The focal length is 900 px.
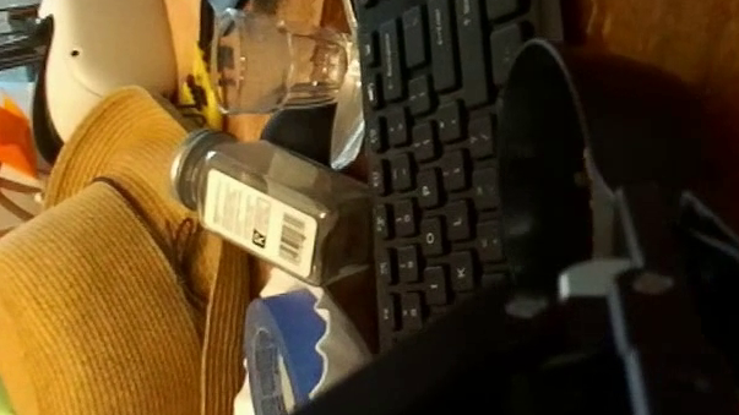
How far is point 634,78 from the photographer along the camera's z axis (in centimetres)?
21.9

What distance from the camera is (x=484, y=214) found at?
12.97 inches

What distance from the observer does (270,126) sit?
0.499m

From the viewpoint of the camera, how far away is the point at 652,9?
0.269m

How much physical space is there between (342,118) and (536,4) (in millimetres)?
162

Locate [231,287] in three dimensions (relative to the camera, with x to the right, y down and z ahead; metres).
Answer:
(-0.082, 0.048, 0.574)

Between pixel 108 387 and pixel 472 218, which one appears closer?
pixel 472 218

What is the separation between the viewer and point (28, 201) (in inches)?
61.73

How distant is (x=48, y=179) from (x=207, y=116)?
0.632ft

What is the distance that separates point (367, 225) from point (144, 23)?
41.7cm

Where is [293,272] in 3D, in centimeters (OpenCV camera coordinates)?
(-3.4, 3.0, 43.4)

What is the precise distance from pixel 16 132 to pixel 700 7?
2.216ft

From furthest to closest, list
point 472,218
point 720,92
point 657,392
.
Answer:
point 472,218, point 720,92, point 657,392

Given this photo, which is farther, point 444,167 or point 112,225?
point 112,225

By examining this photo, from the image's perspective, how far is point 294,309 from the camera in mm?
440

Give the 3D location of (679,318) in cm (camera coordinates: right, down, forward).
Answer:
(4.1, 1.5, 11.5)

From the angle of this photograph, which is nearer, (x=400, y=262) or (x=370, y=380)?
(x=370, y=380)

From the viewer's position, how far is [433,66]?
35.6 centimetres

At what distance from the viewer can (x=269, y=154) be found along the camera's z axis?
463 millimetres

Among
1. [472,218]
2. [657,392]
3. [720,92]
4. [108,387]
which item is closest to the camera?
[657,392]

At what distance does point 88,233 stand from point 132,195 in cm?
4.1

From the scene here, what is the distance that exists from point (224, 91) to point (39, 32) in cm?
39.6

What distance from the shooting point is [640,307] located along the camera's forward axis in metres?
0.119
